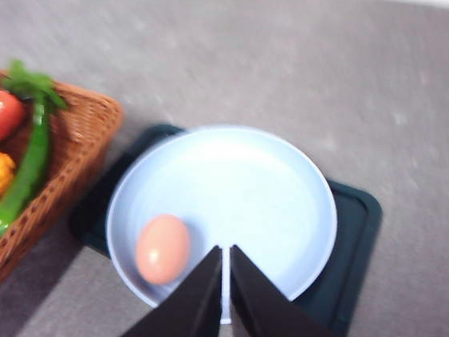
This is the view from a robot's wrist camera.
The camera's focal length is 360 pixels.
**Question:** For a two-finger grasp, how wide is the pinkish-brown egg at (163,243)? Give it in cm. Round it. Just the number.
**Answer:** 4

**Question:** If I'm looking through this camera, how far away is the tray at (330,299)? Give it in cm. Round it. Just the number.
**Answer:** 29

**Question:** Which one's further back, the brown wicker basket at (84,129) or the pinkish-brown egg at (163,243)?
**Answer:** brown wicker basket

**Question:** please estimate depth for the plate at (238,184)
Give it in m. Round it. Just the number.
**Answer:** 0.36

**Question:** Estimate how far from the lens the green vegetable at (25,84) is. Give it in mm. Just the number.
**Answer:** 382

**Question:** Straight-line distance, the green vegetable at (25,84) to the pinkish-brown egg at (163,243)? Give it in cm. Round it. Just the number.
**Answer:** 24

